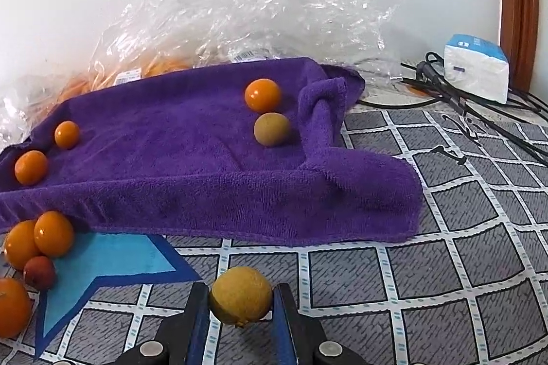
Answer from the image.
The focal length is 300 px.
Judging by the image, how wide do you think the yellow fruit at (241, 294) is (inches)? roughly 1.0 in
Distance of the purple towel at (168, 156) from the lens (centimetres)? That's 23.6 cm.
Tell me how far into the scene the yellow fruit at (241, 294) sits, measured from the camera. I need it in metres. Looks like 0.108 m.
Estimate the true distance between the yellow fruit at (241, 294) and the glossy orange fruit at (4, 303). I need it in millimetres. About 142 mm apart.
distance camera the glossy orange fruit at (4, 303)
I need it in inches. I'd estimate 5.1 in.
